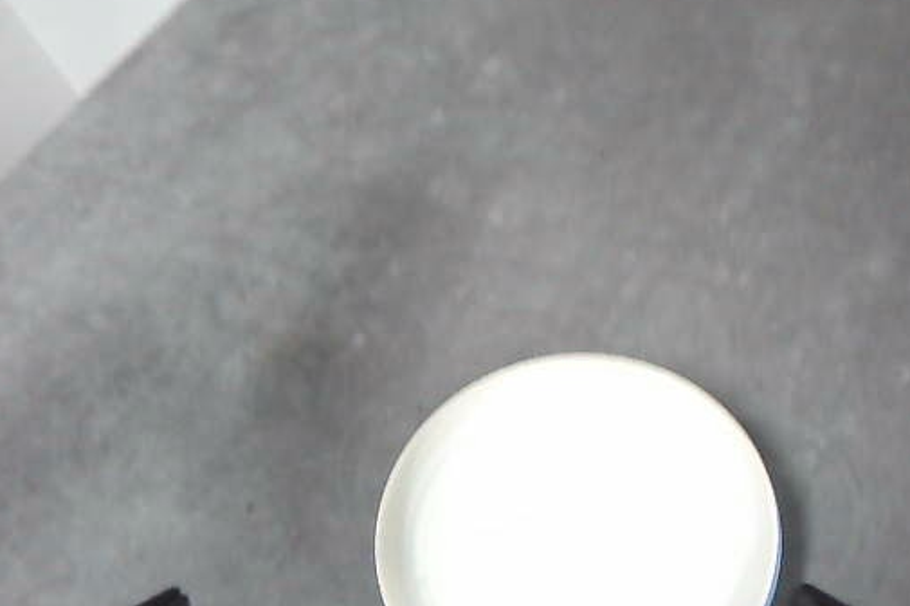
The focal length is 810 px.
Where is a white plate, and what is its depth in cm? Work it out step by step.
Position in the image: (575, 547)
Edges: (375, 543), (779, 543)
Size in pixels = 779 - 375 = 404 px
True size ≈ 20.8 cm
Distance = focal length · true size / size in pixels = 810 · 20.8 / 404 = 41.7 cm
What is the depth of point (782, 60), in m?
0.586
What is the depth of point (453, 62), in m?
0.685
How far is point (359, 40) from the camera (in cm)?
73.8
